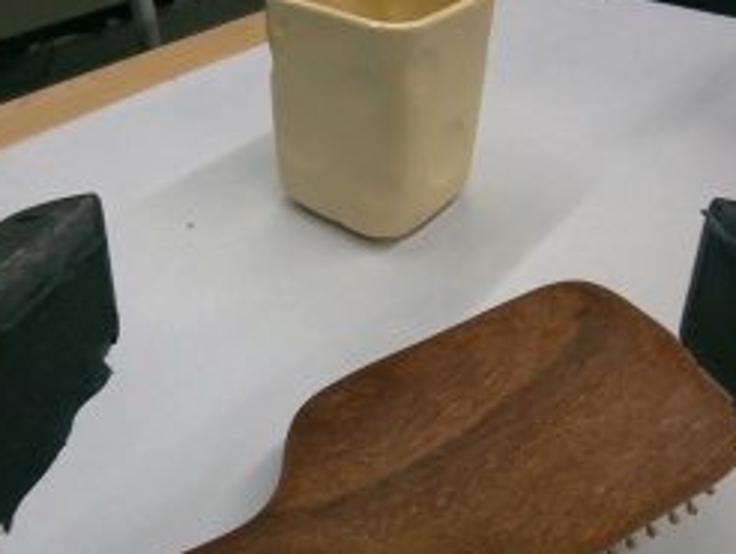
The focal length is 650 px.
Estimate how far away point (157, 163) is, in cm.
38.0
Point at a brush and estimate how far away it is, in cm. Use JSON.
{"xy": [492, 453], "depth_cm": 17.8}
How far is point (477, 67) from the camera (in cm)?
29.6
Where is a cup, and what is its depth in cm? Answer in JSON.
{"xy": [360, 76], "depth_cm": 26.5}
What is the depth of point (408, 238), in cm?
32.5
